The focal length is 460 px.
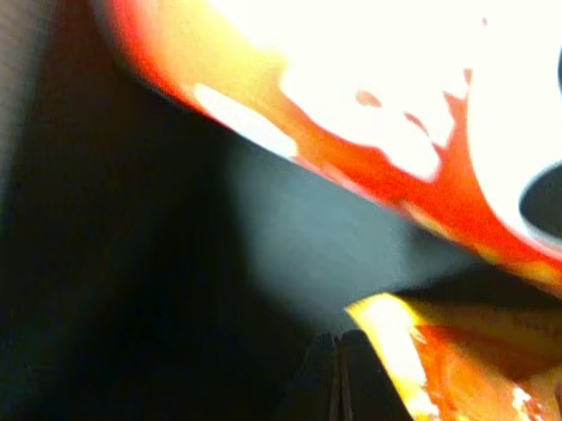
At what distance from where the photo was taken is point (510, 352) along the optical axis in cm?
9.8

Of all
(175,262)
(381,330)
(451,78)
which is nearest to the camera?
(451,78)

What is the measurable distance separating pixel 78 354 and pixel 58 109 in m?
0.081

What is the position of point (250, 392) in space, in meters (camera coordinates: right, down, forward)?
(-0.009, 0.057, 0.148)

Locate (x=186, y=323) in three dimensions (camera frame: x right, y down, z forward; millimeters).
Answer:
(-29, 35, 147)

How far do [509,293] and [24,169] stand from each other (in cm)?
14.5

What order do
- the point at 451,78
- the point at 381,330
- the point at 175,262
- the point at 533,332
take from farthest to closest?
the point at 175,262
the point at 381,330
the point at 533,332
the point at 451,78

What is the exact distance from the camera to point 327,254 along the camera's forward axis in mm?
127

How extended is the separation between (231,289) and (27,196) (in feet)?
0.229

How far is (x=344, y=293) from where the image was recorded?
0.423ft

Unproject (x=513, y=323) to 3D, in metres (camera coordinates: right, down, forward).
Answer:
(0.057, 0.028, 0.106)

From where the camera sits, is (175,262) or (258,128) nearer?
(258,128)

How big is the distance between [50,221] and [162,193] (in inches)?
1.60

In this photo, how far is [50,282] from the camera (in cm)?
15.7

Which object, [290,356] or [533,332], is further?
[290,356]

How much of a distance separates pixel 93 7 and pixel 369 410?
0.121 meters

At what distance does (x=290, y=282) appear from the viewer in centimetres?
13.3

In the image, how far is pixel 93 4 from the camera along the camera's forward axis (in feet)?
0.414

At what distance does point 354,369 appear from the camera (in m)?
0.075

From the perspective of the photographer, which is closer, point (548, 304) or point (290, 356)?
point (548, 304)

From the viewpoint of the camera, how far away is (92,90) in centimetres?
13.3

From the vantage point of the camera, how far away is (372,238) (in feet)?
0.401

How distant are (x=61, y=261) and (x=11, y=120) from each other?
4.5 cm
